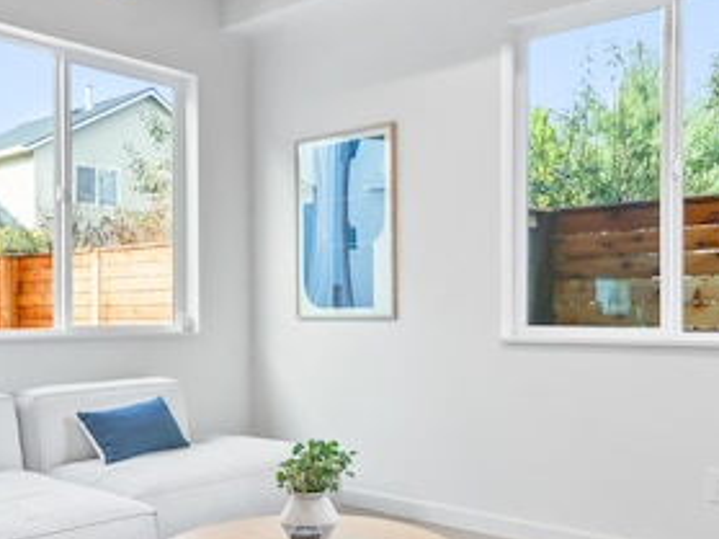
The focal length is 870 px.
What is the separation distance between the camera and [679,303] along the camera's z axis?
3.49 meters

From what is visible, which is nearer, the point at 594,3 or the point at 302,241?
the point at 594,3

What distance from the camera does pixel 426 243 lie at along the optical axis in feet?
13.8

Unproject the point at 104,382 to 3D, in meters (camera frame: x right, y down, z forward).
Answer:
(-1.21, 0.54, 4.07)

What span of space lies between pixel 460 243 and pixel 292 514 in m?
2.00

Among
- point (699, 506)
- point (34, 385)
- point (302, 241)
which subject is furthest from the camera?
point (302, 241)

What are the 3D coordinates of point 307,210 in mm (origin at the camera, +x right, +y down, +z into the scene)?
(-284, -317, 4761)

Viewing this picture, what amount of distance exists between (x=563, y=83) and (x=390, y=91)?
0.89 metres

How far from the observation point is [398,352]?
431cm

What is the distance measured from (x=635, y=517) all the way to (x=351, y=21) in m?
2.78

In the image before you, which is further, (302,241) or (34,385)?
(302,241)

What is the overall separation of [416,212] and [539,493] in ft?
4.71

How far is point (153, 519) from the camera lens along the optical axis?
298 cm

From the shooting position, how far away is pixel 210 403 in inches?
188

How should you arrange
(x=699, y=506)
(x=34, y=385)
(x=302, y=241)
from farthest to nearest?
(x=302, y=241)
(x=34, y=385)
(x=699, y=506)

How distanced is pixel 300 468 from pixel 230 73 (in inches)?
124

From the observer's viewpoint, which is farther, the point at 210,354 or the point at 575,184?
the point at 210,354

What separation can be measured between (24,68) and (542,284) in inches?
103

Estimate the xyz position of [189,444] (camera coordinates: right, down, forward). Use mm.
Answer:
(-798, 824, 4021)

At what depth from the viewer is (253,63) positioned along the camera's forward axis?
5106mm

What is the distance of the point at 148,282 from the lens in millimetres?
4618

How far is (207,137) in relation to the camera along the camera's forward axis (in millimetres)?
4865

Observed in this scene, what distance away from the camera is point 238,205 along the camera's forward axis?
500 cm
